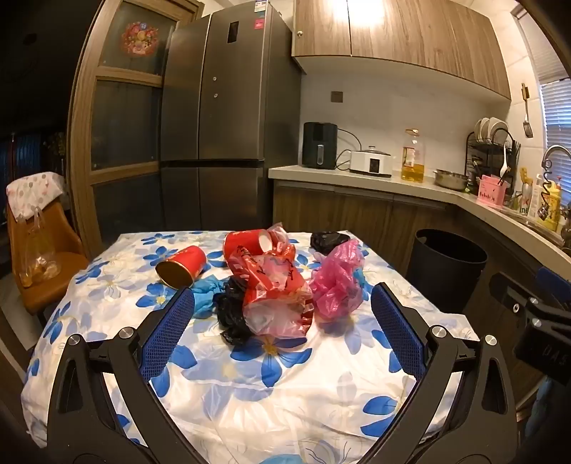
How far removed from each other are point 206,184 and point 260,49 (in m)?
0.756

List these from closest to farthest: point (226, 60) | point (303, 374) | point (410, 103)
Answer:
point (303, 374)
point (226, 60)
point (410, 103)

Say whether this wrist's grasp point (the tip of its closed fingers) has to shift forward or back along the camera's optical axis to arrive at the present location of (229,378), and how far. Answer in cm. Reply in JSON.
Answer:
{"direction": "forward", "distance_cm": 6.7}

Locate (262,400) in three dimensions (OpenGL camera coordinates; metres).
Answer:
(-0.022, -0.186, -0.178)

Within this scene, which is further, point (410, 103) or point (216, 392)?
point (410, 103)

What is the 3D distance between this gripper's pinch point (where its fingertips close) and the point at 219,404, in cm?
16.6

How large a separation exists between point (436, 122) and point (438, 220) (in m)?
0.844

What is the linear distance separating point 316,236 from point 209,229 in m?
0.797

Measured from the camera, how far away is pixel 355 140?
4.566 ft

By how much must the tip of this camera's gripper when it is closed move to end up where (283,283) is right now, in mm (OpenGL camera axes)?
(1, -32, -124)

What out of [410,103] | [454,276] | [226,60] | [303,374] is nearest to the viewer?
[303,374]

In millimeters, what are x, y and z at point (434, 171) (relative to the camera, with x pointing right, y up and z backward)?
(1024, 379, -1178)

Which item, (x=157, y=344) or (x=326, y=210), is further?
(x=326, y=210)

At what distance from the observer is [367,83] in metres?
1.238

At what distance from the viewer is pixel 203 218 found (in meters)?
1.169

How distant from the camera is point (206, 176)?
1.077 meters

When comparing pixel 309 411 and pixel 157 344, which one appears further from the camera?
pixel 309 411

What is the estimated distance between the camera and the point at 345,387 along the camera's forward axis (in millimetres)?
205

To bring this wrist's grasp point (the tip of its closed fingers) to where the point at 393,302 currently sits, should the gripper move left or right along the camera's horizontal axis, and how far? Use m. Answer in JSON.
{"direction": "right", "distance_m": 0.052}

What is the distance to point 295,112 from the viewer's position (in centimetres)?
134.5

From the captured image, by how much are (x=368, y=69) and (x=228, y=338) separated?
1591mm

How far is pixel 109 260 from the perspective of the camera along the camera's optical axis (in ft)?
1.305

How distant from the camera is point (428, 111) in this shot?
1148 millimetres

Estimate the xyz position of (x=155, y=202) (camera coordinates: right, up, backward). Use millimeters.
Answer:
(-859, 166, -1280)

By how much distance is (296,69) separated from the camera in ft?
3.993

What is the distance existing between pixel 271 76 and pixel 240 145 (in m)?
0.400

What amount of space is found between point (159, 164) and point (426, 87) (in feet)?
6.417
